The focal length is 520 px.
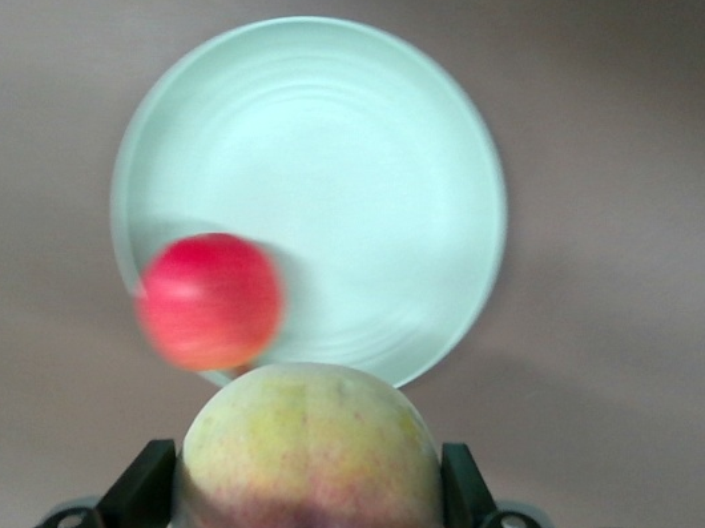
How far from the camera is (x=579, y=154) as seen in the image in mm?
313

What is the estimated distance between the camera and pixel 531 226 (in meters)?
0.32

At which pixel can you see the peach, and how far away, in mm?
(306, 478), 124 mm

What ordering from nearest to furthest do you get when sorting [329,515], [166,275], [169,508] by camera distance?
[329,515]
[169,508]
[166,275]

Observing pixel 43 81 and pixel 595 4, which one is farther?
pixel 43 81

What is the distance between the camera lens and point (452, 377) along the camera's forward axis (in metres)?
0.34

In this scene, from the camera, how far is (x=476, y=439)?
1.141 ft

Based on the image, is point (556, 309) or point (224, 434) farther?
point (556, 309)

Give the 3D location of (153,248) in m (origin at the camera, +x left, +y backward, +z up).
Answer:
(0.125, -0.322, 0.010)

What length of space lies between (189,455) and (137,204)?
216mm

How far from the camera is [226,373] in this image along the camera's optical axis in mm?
323

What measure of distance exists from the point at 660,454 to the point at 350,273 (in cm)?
24.0

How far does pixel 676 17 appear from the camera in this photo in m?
0.30

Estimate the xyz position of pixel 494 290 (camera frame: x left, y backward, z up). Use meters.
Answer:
(-0.090, -0.330, -0.017)

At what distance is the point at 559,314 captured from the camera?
330mm

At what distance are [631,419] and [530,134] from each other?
0.651 feet

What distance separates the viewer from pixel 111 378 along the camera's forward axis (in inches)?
14.15

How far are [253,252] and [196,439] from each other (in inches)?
5.95
